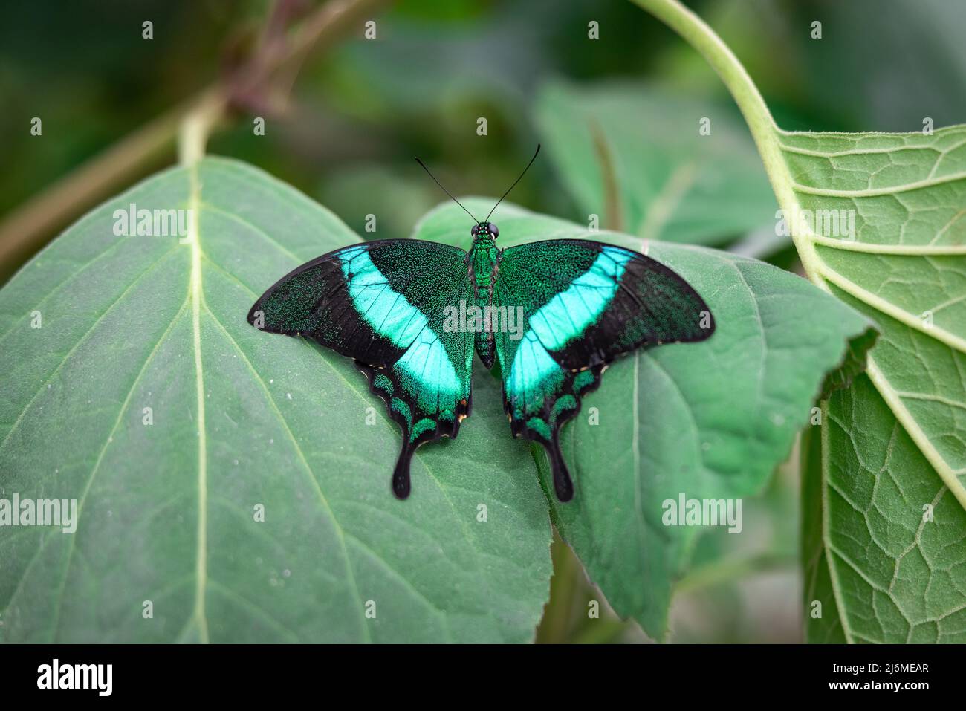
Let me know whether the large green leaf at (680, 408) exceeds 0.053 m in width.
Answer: yes
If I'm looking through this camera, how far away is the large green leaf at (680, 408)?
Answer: around 19.4 cm
